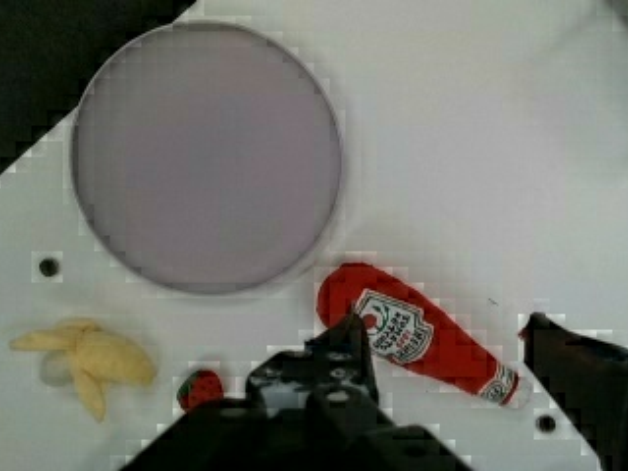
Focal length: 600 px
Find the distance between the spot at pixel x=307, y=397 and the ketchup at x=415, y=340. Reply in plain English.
The straight-line distance between the spot at pixel x=307, y=397 and the ketchup at x=415, y=340 is 42.6 cm.
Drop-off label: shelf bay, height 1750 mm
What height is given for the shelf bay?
The shelf bay height is 1750 mm.
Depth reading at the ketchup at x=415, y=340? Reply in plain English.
The ketchup at x=415, y=340 is at a depth of 52.4 cm.
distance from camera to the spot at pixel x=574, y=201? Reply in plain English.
By my estimate, the spot at pixel x=574, y=201 is 57.2 cm from the camera.
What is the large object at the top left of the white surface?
It is a round grey plate.
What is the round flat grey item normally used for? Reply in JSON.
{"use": "holding or serving food"}
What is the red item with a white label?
A ketchup bottle
